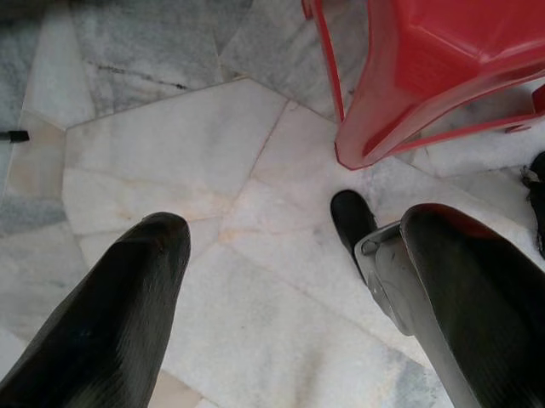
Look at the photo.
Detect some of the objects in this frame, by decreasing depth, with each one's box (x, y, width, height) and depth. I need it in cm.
- black fabric item: [330, 190, 47, 75], 61.4 cm
- red plastic stool: [302, 0, 243, 169], 20.1 cm

